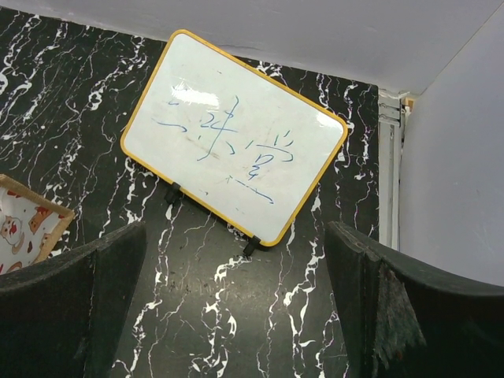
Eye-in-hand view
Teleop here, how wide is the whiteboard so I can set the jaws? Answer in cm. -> Approximately 21 centimeters
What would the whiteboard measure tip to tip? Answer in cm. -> Approximately 30 centimeters
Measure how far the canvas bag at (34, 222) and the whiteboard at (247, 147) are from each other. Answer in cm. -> Approximately 31 centimeters
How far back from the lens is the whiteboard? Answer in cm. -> Approximately 45 centimeters
